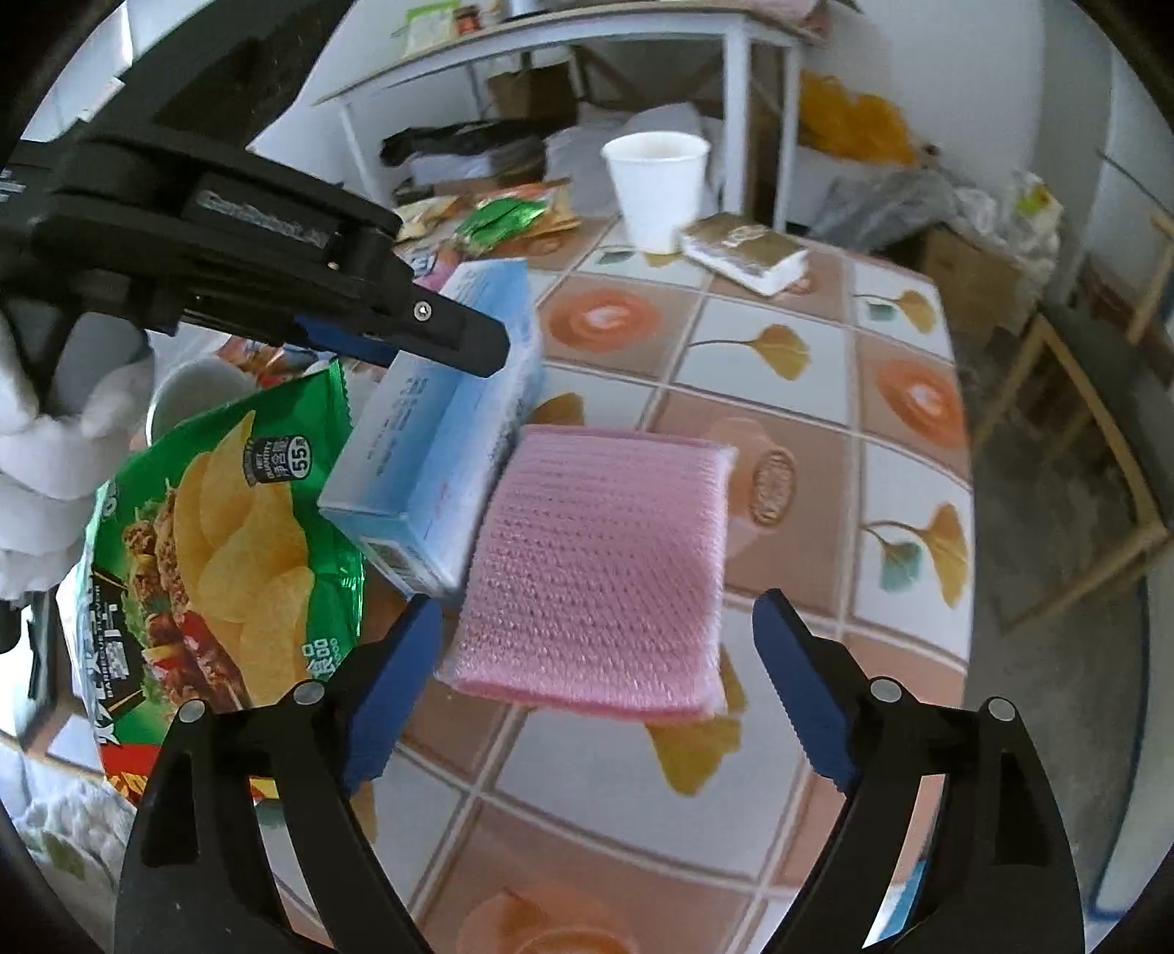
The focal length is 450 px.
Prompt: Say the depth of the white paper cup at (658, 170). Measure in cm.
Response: The camera is 24.6 centimeters from the white paper cup at (658, 170).

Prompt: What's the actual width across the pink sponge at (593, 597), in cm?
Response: Just about 8.6 centimeters.

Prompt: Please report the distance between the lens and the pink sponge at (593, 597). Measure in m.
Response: Depth: 0.144 meters.

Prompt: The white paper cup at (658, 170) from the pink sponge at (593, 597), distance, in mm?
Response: roughly 268 millimeters

